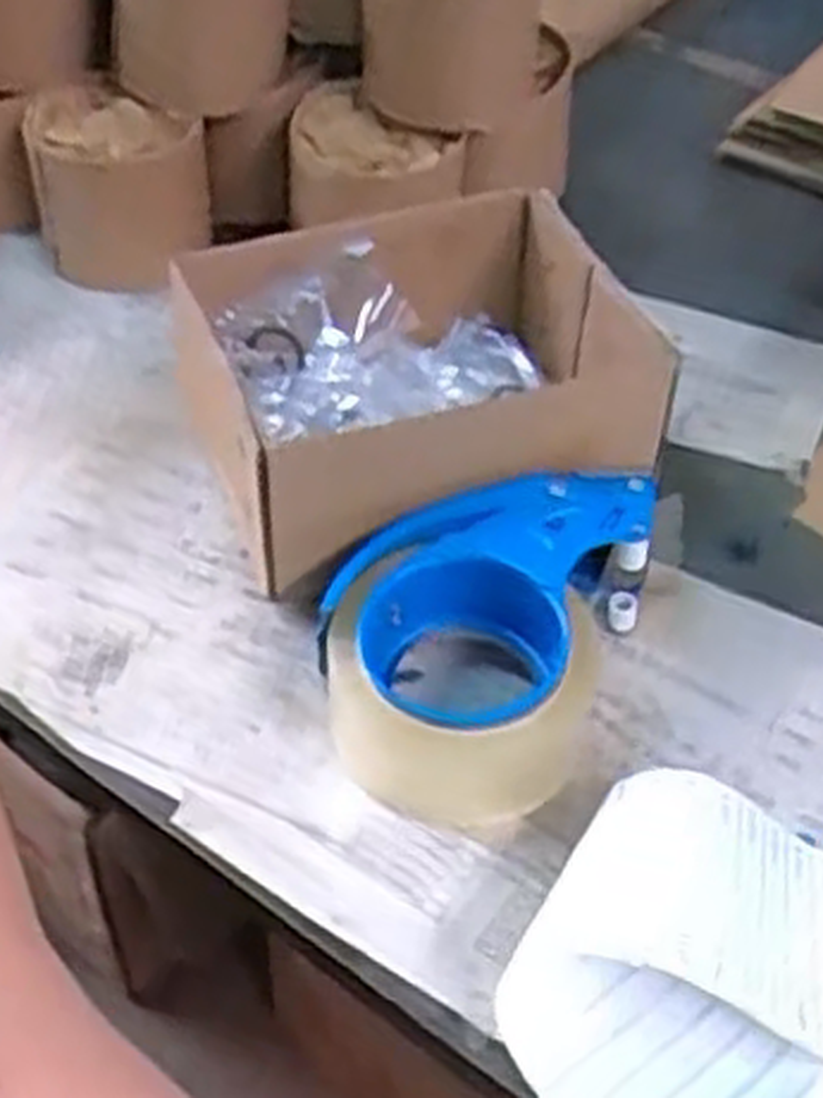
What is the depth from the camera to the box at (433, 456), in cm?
63.0
